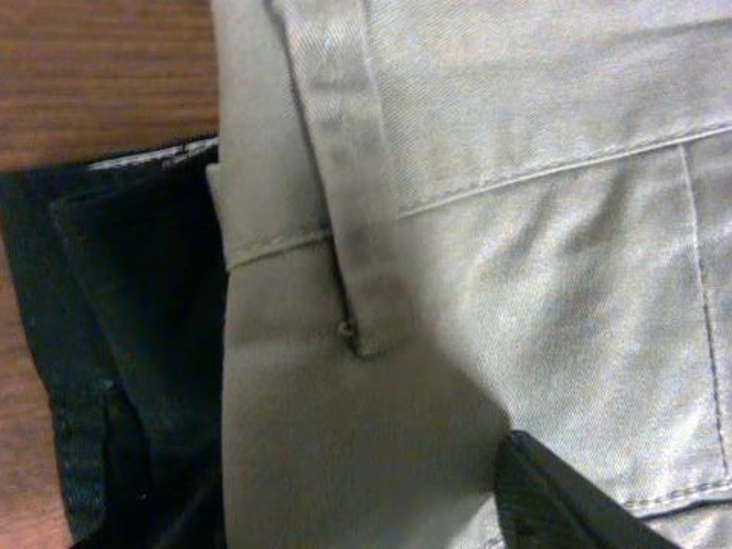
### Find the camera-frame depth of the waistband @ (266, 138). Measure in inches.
3.3

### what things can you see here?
a light grey-beige garment, a black garment, a brown wood-look surface and a dark object at the bottom edge.

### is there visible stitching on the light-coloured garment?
yes, you can see lines of stitching on it.

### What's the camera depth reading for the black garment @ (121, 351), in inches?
3.7

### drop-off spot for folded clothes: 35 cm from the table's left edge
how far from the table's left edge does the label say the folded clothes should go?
35 cm

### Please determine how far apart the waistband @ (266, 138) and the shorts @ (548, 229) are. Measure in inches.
2.1

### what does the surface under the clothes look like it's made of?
wood, or something wood-look

